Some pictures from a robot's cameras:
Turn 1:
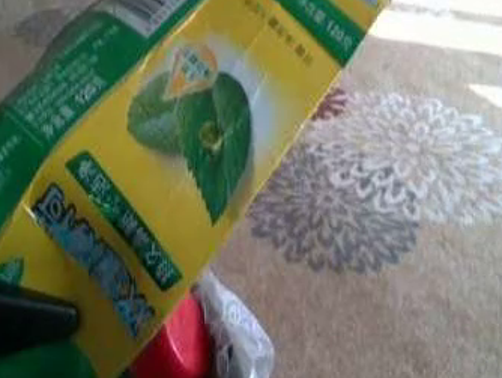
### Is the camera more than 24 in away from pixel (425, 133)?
yes

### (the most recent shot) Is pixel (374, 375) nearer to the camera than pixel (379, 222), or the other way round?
pixel (374, 375)

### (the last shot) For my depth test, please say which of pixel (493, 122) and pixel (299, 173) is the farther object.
pixel (493, 122)

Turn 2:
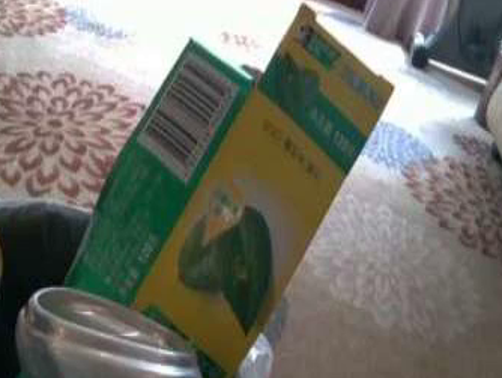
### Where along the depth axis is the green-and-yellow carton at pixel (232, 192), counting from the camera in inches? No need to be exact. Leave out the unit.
7

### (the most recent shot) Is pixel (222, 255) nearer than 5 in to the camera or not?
no

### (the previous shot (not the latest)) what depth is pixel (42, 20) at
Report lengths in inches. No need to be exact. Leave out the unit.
59

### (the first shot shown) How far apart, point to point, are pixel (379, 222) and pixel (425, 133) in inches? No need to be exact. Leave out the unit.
12

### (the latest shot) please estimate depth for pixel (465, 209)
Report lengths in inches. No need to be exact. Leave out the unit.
58

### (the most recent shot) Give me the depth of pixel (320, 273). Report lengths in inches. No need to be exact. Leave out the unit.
41

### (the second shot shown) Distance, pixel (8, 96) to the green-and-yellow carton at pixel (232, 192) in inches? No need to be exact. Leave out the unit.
50

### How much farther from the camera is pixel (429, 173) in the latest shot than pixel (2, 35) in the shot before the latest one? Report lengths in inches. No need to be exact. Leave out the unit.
8

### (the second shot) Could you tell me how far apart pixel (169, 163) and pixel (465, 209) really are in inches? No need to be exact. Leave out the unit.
57

